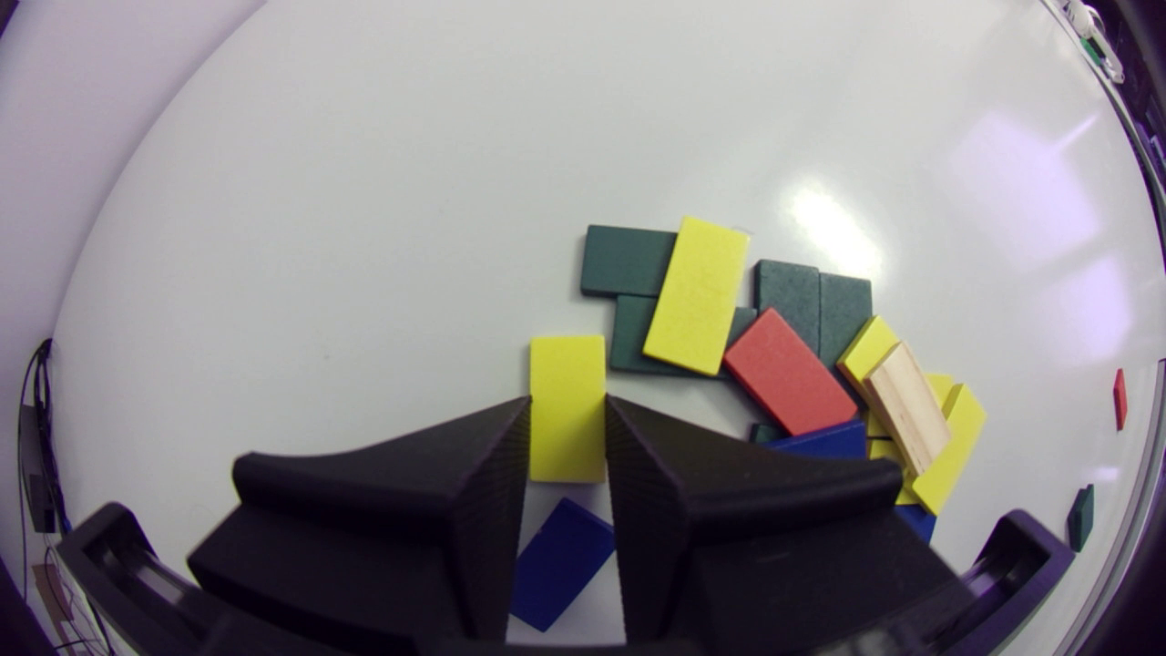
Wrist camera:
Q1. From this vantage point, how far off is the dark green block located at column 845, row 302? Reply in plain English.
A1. Maybe 10.7 centimeters.

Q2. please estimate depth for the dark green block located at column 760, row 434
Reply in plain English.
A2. Approximately 10.2 centimeters.

